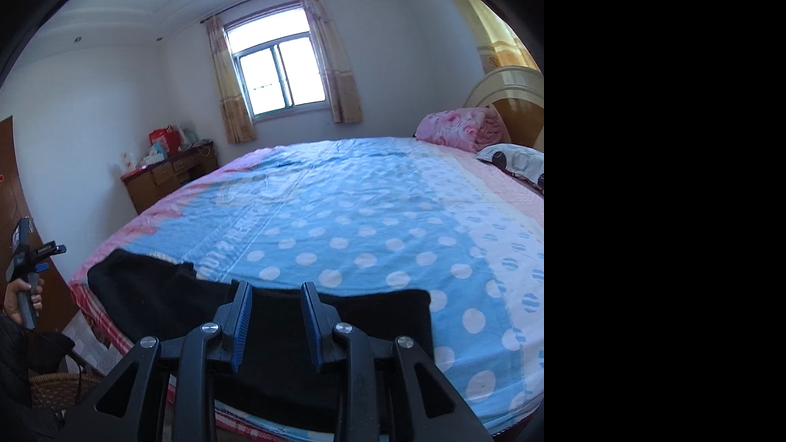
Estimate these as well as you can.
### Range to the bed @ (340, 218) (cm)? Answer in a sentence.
From the viewpoint of this photo, the bed @ (340, 218) is 38.0 centimetres away.

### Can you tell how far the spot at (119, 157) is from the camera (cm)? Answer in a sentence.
The distance from the camera to the spot at (119, 157) comes out to 177.7 centimetres.

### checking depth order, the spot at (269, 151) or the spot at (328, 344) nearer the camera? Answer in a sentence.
From the camera's viewpoint, the closer of the spot at (269, 151) and the spot at (328, 344) is the spot at (328, 344).

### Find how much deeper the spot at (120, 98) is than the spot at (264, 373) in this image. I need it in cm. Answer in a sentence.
Taking the spot at (264, 373) as the reference, the spot at (120, 98) is farther away by 144.8 centimetres.

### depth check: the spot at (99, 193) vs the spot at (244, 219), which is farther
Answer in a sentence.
Between the spot at (99, 193) and the spot at (244, 219), the greater distance from the camera belongs to the spot at (99, 193).

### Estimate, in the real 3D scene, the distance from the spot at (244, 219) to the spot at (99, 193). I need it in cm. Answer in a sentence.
The Euclidean distance from the spot at (244, 219) to the spot at (99, 193) measures 211.4 centimetres.

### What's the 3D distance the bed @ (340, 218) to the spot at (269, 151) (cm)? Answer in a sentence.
The distance of the bed @ (340, 218) from the spot at (269, 151) is about 112.7 centimetres.

